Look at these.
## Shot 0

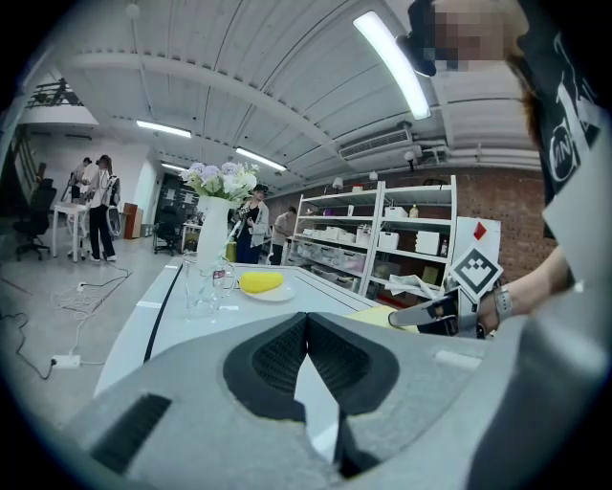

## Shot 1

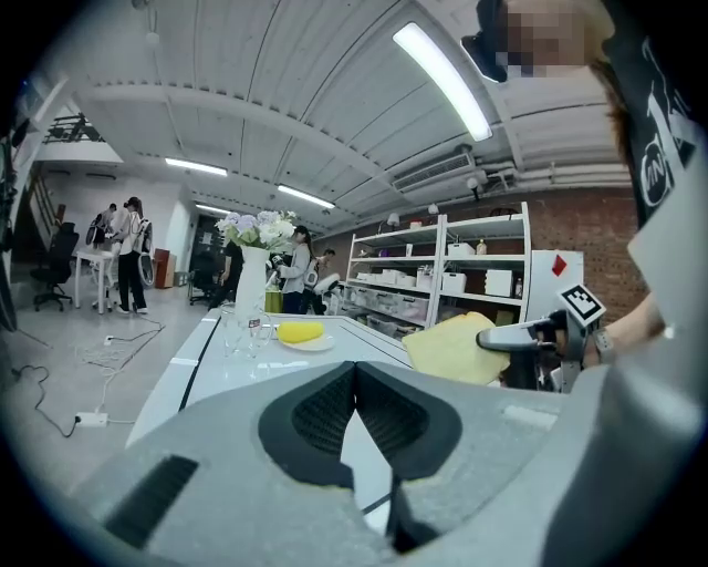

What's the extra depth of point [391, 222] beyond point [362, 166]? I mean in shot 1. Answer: 1.5 feet
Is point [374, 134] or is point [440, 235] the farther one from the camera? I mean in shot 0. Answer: Point [374, 134]
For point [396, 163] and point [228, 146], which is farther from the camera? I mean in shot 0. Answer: Point [228, 146]
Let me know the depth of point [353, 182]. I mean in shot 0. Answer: 10.6 feet
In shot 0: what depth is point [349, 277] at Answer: 7.2 feet
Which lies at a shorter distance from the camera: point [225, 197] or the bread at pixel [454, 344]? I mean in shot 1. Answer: The bread at pixel [454, 344]
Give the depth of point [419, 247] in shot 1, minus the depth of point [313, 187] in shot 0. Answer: -4.5 feet
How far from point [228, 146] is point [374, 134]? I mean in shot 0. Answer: 11.0 feet
